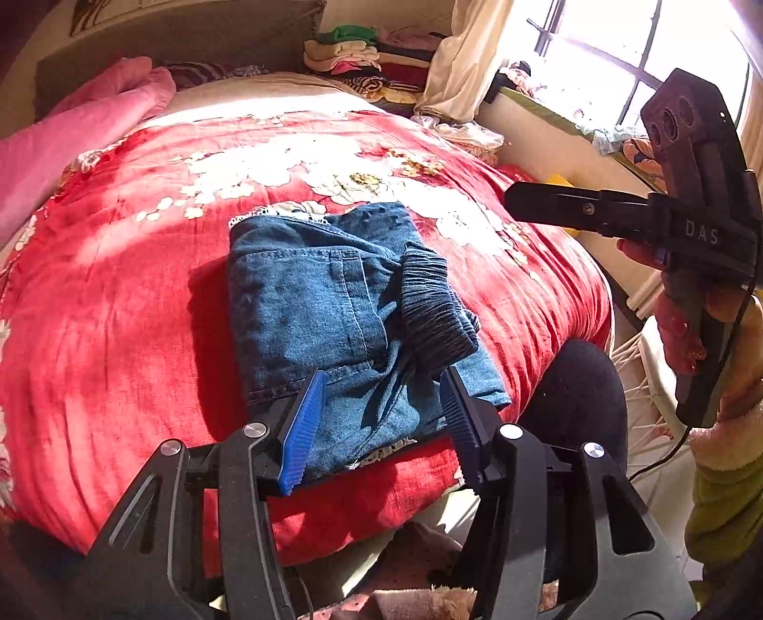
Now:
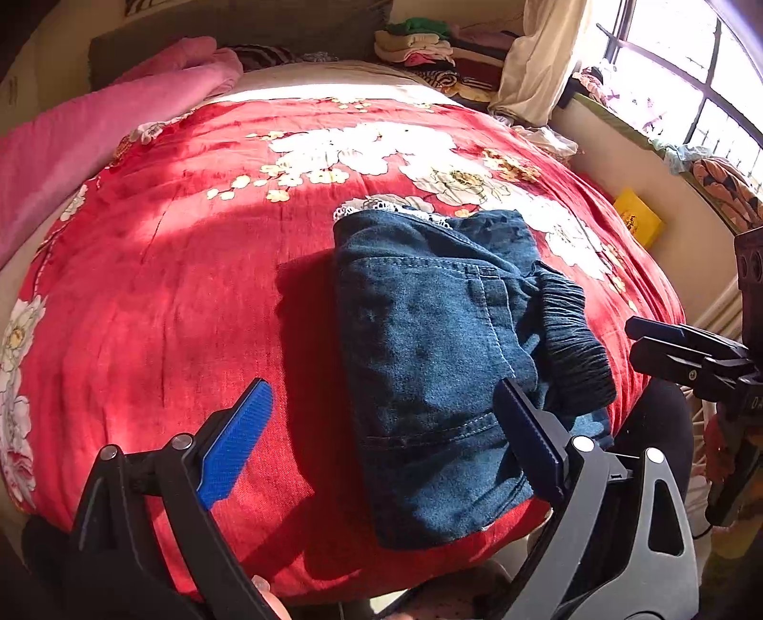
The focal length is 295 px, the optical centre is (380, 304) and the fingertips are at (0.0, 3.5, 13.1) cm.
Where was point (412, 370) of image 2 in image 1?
[276, 334]
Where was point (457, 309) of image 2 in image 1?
[316, 286]
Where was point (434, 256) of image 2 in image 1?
[305, 247]
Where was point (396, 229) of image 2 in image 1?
[273, 229]
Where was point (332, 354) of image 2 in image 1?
[231, 336]
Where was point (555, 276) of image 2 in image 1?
[419, 252]
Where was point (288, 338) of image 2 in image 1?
[197, 327]
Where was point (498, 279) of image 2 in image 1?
[357, 259]
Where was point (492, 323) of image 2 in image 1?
[349, 295]
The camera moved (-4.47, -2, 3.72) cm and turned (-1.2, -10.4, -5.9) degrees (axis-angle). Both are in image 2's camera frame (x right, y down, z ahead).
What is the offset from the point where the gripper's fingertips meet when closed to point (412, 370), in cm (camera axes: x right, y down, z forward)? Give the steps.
Match in image 1: (276, 334)
Lens distortion: too large to triangulate
Depth by eye ≈ 12.8 cm
Right of the camera = (x − centre x) × depth / focal length = (412 − 380) × 12.8 / 295 = 1.4 cm
Down from the camera = (y − centre y) × depth / focal length = (370 − 304) × 12.8 / 295 = 2.9 cm
From the fingertips = (right, down, depth) − fingertips = (1.4, 2.9, 12.8) − (0.0, 3.5, 13.1) = (1.4, -0.6, -0.3) cm
Between the fingers? yes
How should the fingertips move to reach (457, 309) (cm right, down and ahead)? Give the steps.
Match in image 1: (316, 286)
Lens distortion: small
Without the rotation = (316, 286) rotated by (1.2, 10.4, 5.9) degrees = (373, 277)
Disparity in x = 373 − 457 = -84 px
Pixels from centre = 373 − 380 = -7 px
Depth = (focal length × move right − pixels from centre × move ahead) / disparity = (295 × (-4.47) − (-7) × 3.72) / (-84) = (-1318.65 − (-26.04)) / (-84) = -1292.61 / (-84) = 15.4 cm
Right of the camera = (x − centre x) × depth / focal length = (457 − 380) × 15.4 / 295 = 4.0 cm
Down from the camera = (y − centre y) × depth / focal length = (309 − 304) × 15.4 / 295 = 0.3 cm
From the fingertips = (right, down, depth) − fingertips = (4.0, 0.3, 15.4) − (0.0, 3.5, 13.1) = (4.0, -3.2, 2.3) cm
Between the fingers? no
